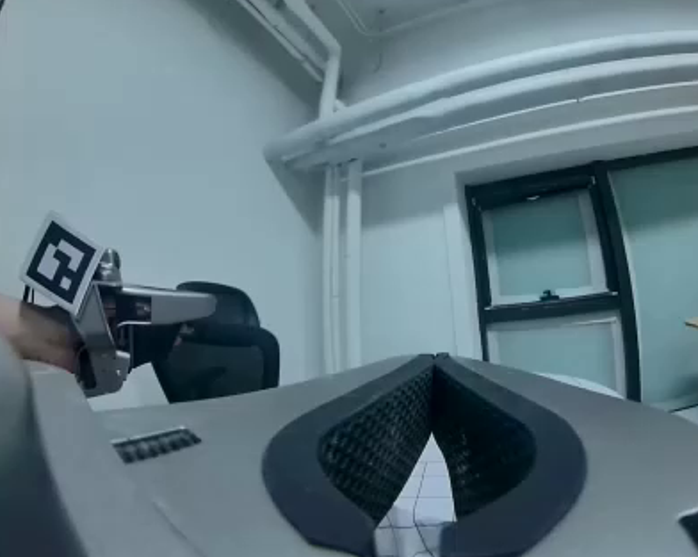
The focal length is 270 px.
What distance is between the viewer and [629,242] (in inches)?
41.38

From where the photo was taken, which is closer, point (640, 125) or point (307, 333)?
point (640, 125)

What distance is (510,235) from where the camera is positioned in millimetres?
1536

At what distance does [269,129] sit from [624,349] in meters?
2.717

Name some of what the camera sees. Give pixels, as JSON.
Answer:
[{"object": "checked cloth", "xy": [417, 525]}]

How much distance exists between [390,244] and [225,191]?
103.5 cm

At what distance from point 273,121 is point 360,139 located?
74.0 cm

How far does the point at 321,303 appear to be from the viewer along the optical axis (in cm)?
209.0

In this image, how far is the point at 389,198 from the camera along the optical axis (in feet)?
5.673

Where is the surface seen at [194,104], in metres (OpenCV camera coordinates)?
(-0.919, -0.887, 1.292)

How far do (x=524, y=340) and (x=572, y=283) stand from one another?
1.582ft

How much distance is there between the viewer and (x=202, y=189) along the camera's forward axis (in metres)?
1.391

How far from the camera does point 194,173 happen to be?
135.1 cm

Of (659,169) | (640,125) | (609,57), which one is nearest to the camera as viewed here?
(609,57)

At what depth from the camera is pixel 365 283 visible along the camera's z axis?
1801 millimetres

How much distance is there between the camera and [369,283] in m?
1.786

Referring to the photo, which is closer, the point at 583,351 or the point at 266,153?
the point at 583,351

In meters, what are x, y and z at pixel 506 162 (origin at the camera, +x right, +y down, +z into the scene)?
(0.887, -0.654, 1.259)
